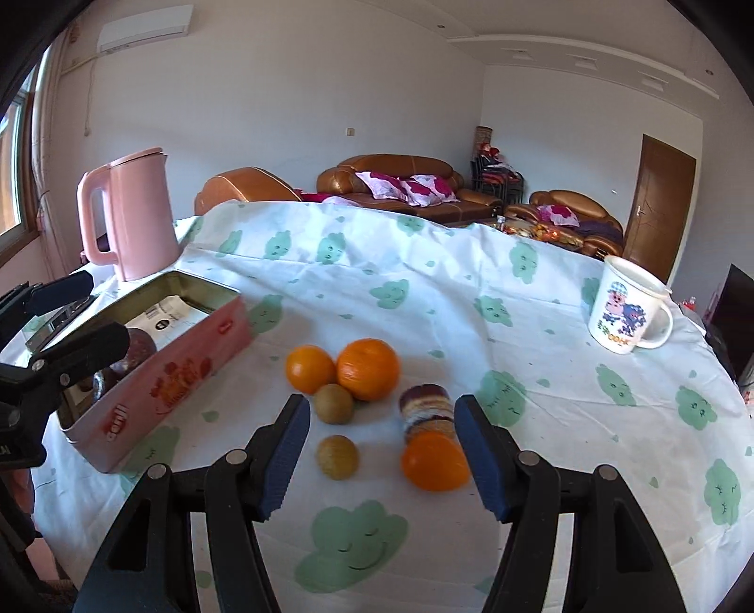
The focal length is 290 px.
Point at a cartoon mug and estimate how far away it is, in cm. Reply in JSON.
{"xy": [613, 307], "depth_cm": 25.3}
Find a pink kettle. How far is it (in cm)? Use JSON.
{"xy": [140, 252], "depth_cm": 34.6}
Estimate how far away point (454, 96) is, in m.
3.056
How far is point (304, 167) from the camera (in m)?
2.377
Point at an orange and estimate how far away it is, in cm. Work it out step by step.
Location: (367, 365)
Endpoints: (368, 338), (368, 401)
Size in pixels = 401 − 338 = 63 px
True size ≈ 4.4 cm
Distance = focal length × true size ÷ size in pixels = 290 × 4.4 ÷ 63 = 20.3 cm
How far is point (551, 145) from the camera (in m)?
3.005
